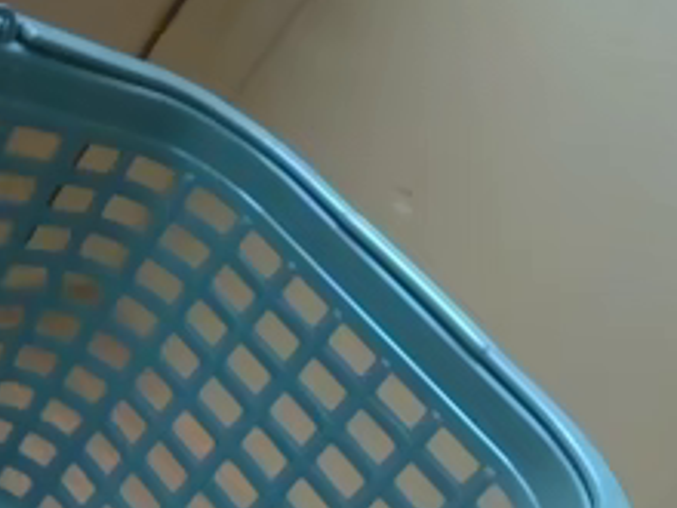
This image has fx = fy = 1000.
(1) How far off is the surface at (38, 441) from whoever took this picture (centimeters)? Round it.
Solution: 54 centimeters
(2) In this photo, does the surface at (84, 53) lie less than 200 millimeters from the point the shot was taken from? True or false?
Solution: false
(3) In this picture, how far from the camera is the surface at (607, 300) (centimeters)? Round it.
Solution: 70 centimeters
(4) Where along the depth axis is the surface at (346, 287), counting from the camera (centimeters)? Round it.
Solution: 49 centimeters
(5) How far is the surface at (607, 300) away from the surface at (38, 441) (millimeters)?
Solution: 393 millimeters
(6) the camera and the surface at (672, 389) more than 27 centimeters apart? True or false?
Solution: true
